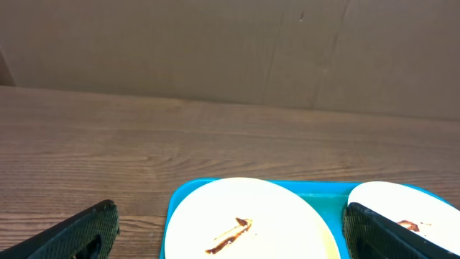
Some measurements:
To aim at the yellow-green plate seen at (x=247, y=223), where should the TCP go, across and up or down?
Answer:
Just 0.020 m to the right and 0.158 m down.
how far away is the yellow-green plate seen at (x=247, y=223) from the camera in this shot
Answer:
It's 0.289 m away.
